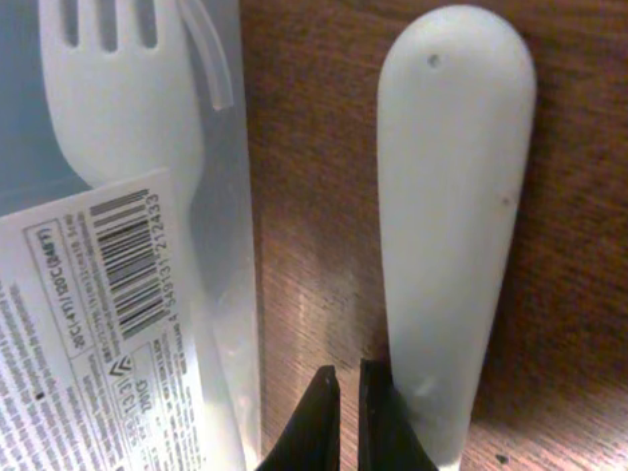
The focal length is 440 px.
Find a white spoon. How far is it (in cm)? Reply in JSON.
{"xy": [450, 189], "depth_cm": 6.5}
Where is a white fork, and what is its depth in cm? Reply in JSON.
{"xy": [129, 68], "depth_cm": 6.9}
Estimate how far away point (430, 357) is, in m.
0.078
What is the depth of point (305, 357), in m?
0.112
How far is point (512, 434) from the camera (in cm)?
7.8
